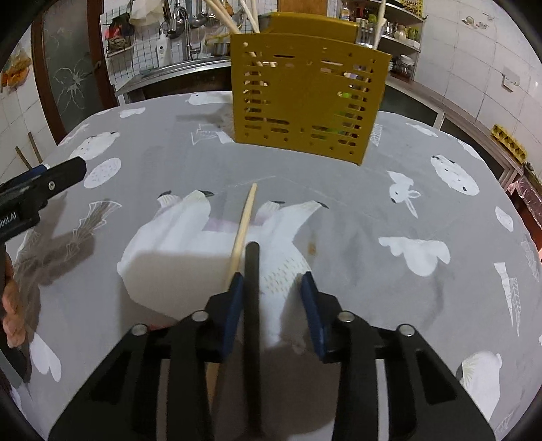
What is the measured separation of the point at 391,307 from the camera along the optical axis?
11.4cm

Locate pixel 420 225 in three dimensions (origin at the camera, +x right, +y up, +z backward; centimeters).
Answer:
(13.9, -0.3, -16.0)

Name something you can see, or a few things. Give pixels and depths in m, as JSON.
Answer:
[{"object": "wooden chopstick", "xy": [242, 231], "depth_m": 0.151}, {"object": "black stick-like utensil", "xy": [252, 292], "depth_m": 0.119}]

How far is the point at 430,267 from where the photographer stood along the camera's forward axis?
13.2 cm

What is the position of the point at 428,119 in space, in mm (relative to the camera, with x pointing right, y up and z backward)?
(905, 598, -846)

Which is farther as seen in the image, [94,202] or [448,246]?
[94,202]

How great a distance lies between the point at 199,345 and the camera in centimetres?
6.4

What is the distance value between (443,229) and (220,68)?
42.79 inches

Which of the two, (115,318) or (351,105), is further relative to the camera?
(351,105)

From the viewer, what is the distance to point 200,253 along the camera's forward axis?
0.452ft

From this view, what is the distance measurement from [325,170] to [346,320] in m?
0.159

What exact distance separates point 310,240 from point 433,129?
1.397 feet

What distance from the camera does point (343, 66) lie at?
142mm

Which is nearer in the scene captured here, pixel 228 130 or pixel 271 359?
pixel 271 359

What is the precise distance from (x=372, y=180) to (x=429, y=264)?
0.102 meters

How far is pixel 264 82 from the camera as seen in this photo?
17.3 cm

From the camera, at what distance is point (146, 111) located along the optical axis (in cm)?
31.9

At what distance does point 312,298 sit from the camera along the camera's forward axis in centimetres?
9.3
